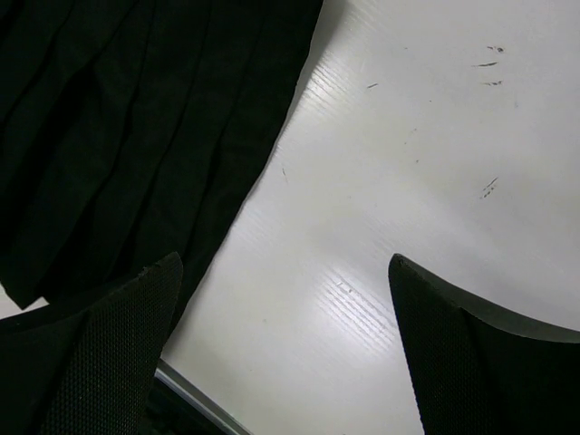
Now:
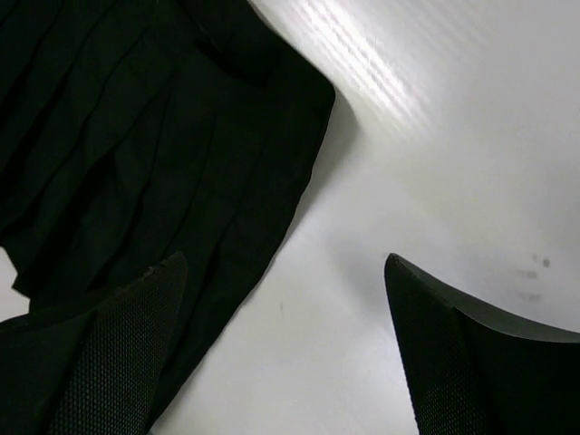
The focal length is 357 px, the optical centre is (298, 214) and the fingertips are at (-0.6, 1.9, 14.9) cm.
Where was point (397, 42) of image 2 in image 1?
out of view
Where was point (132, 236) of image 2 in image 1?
[123, 154]
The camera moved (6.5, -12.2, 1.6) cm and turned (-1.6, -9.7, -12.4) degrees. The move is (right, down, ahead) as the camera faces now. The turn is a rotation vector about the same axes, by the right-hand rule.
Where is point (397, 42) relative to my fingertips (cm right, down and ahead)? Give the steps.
Same point in image 1: out of view, so can't triangulate
Depth by eye ≈ 21.1 cm
Right of the camera = (x − centre x) × depth ÷ focal length = (397 − 298) × 21.1 ÷ 357 = 5.9 cm
Down from the camera = (y − centre y) × depth ÷ focal length = (42 − 214) × 21.1 ÷ 357 = -10.2 cm
Offset = (right, down, depth) − fingertips = (5.9, -10.2, 21.1) − (-0.6, 1.9, 14.9) = (6.5, -12.1, 6.2) cm
Between the fingers? no
